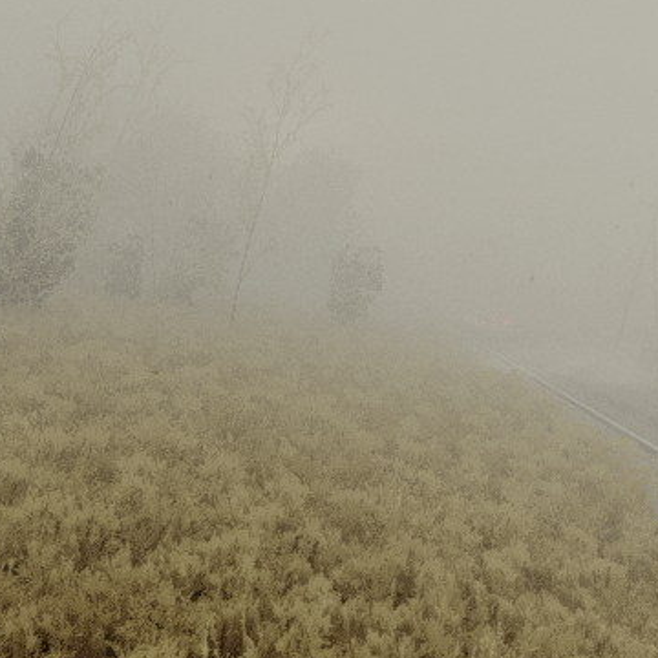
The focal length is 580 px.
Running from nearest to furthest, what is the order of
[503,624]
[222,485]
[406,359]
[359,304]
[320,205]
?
1. [503,624]
2. [222,485]
3. [406,359]
4. [359,304]
5. [320,205]

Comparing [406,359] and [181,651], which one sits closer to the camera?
[181,651]

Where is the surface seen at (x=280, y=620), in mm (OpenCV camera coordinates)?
(-470, 2752, 6201)

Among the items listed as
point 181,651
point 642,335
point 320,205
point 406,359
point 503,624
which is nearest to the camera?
point 181,651

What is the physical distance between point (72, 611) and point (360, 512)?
389cm

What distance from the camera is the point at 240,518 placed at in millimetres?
7803

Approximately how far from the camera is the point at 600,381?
2708 centimetres

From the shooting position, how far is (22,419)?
9.44m

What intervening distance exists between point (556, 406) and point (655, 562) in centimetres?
1180

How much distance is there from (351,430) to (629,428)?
983 cm

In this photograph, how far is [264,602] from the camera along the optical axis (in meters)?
6.19

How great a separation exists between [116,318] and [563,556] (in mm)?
16440

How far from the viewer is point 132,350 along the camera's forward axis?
55.0 feet

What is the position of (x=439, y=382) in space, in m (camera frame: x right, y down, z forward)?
(3.43, 1.54, 18.64)

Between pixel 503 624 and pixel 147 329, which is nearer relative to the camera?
pixel 503 624

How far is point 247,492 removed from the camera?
328 inches

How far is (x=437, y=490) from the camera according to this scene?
10025 mm

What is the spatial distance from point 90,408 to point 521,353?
28.1 metres

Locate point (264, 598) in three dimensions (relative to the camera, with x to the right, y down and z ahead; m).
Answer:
(-0.63, 2.55, 6.19)

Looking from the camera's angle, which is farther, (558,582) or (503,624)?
(558,582)

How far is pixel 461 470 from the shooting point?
435 inches

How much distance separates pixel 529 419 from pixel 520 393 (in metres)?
3.66
